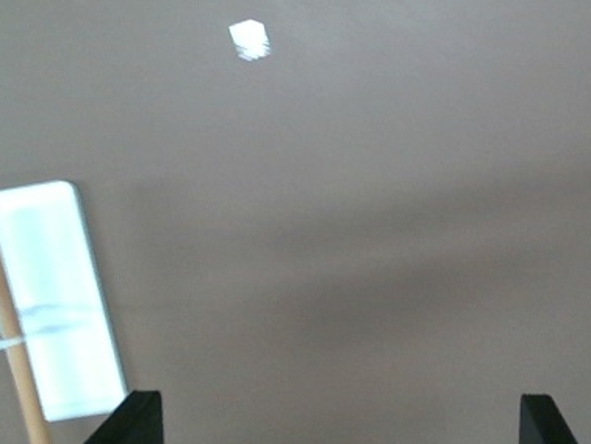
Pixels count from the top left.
the point at column 479, row 297 distance to camera (inches): 23.1
the point at column 305, row 297 distance to camera (inches): 24.1
camera range to the point at column 374, row 271 (inches): 23.5
the point at column 518, row 164 camera distance (inches): 21.8
the point at column 488, row 135 camera depth (inches): 21.7
the point at column 344, row 260 depth (from camera) (inches): 23.5
range the point at column 238, row 264 to the point at column 344, row 260 (inches): 4.1
lens-to-point at column 238, row 264 distance (inches): 24.2
